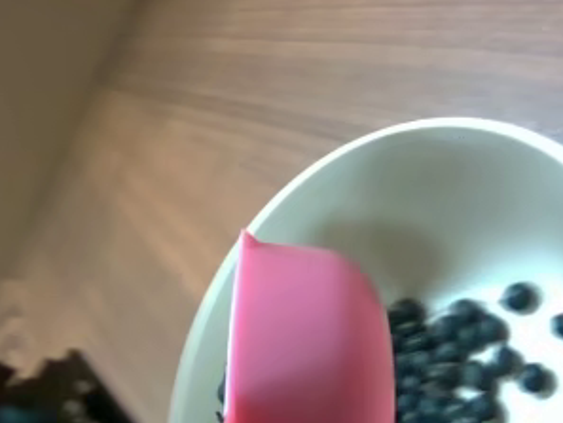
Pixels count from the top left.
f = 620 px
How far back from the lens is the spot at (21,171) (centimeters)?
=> 82.5 cm.
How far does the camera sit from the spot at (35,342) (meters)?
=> 0.659 m.
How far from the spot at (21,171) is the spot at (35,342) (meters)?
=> 0.274 m.
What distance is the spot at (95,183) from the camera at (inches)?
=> 27.5 in.
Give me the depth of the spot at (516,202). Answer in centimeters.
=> 19.0 cm.
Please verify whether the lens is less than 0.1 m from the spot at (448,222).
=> No.
